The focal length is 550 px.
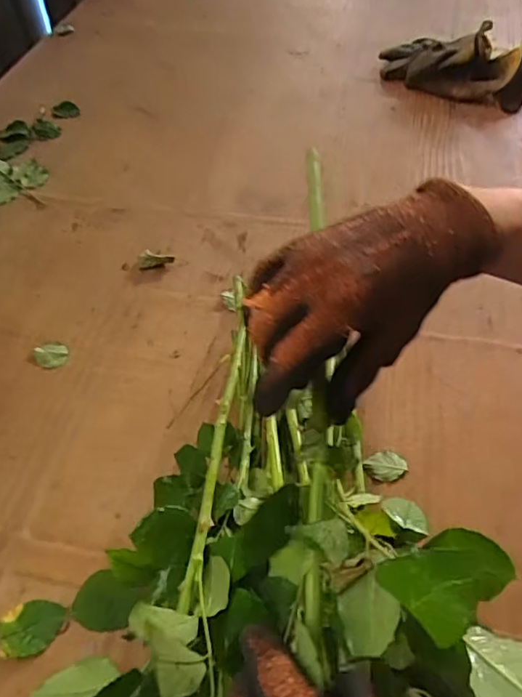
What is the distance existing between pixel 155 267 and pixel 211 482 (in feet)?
1.166

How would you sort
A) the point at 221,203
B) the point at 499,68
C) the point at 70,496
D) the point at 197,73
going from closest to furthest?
the point at 70,496, the point at 221,203, the point at 499,68, the point at 197,73

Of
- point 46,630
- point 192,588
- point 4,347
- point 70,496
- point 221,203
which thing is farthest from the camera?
point 221,203

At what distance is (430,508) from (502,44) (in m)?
0.932

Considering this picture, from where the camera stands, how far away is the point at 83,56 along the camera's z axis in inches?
41.93

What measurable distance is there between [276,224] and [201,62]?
50.0 cm

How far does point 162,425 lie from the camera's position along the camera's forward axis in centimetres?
55.1

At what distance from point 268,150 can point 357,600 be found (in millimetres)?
674

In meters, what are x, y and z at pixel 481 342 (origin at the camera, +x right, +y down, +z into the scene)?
(0.235, -0.006, 0.576)

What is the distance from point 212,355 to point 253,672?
14.92 inches

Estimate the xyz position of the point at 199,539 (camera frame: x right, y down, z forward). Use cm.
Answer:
(-4.1, 12.8, 36.7)

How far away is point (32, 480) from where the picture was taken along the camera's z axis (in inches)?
20.47

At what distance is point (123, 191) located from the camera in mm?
794

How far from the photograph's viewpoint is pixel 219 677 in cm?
30.4

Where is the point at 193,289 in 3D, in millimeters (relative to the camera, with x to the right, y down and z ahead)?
(-81, -71, 659)

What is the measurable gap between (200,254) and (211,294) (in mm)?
75

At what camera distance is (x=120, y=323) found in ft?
2.074

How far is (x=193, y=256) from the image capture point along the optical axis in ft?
2.280

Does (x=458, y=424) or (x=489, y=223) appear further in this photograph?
(x=458, y=424)

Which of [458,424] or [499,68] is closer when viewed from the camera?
[458,424]

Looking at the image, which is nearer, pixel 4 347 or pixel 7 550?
pixel 7 550

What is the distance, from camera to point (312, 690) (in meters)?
0.226

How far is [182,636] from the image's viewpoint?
1.028 feet
